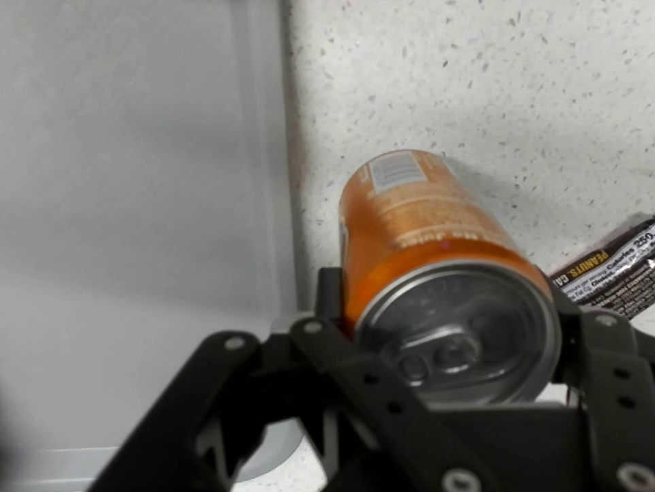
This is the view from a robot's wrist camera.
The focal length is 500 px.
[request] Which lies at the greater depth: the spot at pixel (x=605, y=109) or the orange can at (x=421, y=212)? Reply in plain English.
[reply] The spot at pixel (x=605, y=109), I'd say.
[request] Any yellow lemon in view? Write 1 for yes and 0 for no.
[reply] 0
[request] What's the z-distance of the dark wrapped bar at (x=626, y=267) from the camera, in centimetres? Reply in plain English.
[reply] Maybe 22.9cm.
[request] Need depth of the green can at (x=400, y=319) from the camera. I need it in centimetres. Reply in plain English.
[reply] I don't see any green can in this image.
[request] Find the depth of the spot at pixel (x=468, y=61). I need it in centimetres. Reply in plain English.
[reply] 20.2cm from the camera.
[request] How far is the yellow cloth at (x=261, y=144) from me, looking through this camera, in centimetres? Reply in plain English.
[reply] I don't see a yellow cloth.
